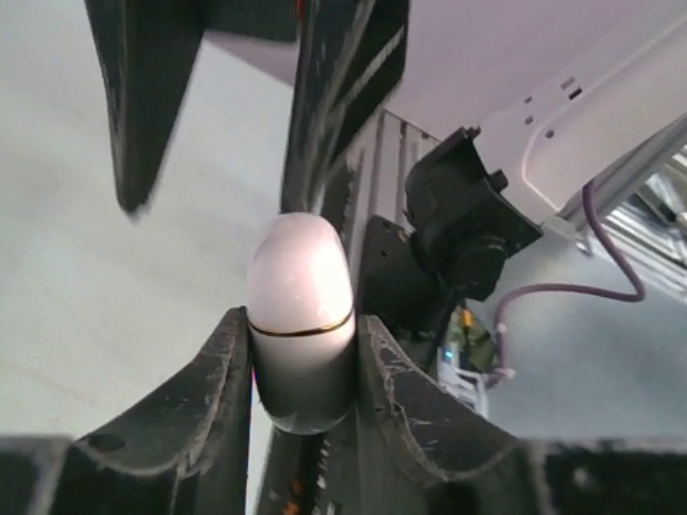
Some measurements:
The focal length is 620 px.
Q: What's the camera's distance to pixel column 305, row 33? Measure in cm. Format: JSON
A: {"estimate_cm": 16.8}
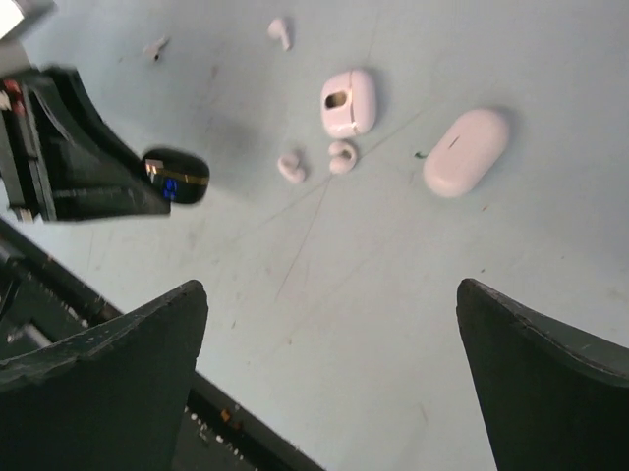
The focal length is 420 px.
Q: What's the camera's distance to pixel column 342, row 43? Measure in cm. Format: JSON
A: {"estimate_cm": 36.8}
